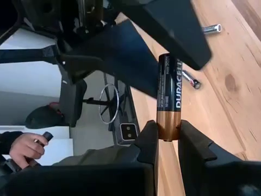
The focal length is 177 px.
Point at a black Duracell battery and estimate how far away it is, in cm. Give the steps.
Position in the image: (169, 97)
Endpoints: (158, 97), (181, 98)
Apparent span = sqrt((181 - 158)^2 + (98 - 97)^2) = 23 px
Real span ≈ 1.3 cm
Depth = focal length * real span / apparent span = 177 * 1.3 / 23 = 10.0 cm
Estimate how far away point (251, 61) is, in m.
0.26
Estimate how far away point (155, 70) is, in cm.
12.2
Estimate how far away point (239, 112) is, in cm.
26.5
